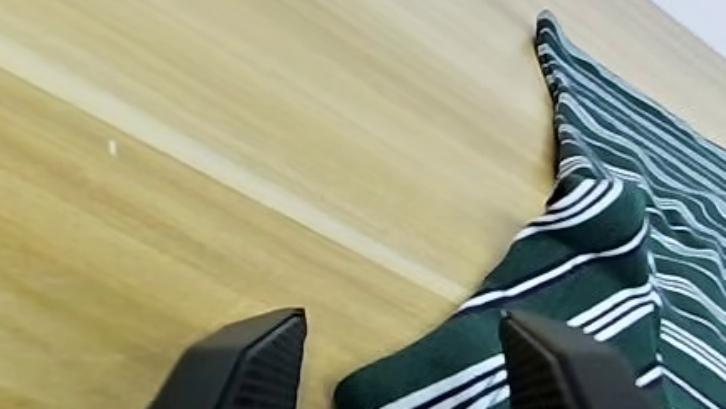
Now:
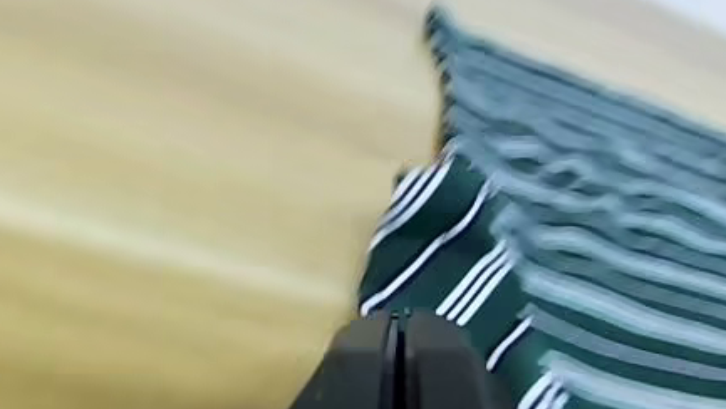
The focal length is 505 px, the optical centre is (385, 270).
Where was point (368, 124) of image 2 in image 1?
[484, 120]
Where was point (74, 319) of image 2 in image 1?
[203, 266]
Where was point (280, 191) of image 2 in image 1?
[404, 171]
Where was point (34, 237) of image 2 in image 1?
[164, 163]
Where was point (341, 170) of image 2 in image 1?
[461, 161]
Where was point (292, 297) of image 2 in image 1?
[418, 290]
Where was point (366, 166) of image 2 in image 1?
[484, 163]
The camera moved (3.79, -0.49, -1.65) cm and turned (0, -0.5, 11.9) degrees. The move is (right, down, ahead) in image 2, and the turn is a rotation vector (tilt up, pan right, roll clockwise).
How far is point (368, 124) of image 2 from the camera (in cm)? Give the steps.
Same point in image 1: (484, 120)
Lens distortion: small
Corrected for the turn = (484, 120) rotated by (0, 0.5, -11.9) degrees = (455, 102)
Disparity in x = 455 − 368 = 87 px
Pixels from centre = 455 − 385 = 70 px
Depth = (focal length × move right − pixels from centre × move ahead) / disparity = (505 × 3.79 − 70 × (-1.65)) / 87 = (1913.95 − (-115.5)) / 87 = 2029.45 / 87 = 23.3 cm
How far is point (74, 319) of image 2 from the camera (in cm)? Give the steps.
Same point in image 1: (203, 266)
Lens distortion: small
Corrected for the turn = (203, 266) rotated by (0, 0.5, -11.9) degrees = (211, 303)
Disparity in x = 211 − 74 = 137 px
Pixels from centre = 211 − 385 = -174 px
Depth = (focal length × move right − pixels from centre × move ahead) / disparity = (505 × 3.79 − (-174) × (-1.65)) / 137 = (1913.95 − 287.1) / 137 = 1626.85 / 137 = 11.9 cm
